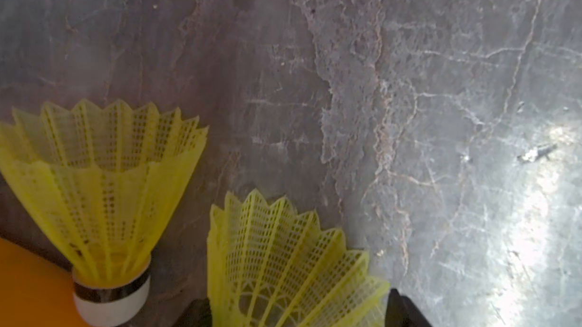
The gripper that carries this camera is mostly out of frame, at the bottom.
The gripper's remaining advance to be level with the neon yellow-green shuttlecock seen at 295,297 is 0.018 m.
